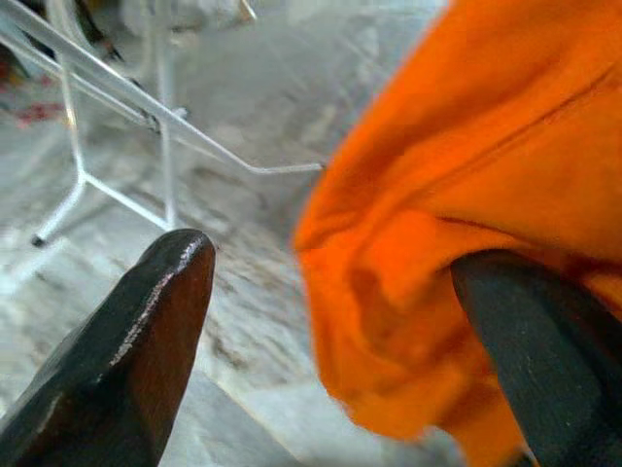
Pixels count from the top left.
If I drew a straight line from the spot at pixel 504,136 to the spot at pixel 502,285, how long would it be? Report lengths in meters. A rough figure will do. approx 0.03 metres
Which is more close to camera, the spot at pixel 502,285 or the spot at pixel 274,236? The spot at pixel 502,285 sits closer.
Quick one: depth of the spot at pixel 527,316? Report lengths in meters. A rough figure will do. The spot at pixel 527,316 sits about 0.07 metres away.
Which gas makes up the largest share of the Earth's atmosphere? Nitrogen
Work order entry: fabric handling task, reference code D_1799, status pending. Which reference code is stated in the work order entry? D_1799
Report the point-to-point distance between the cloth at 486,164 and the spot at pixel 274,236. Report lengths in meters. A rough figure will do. 0.89 metres or so.
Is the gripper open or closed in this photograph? The gripper is open, with its two fingers well apart.
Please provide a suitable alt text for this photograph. An orange cloth hangs beside a dark gripper, with a white metal frame in the background.
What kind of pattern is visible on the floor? Mottled, marble-like veining
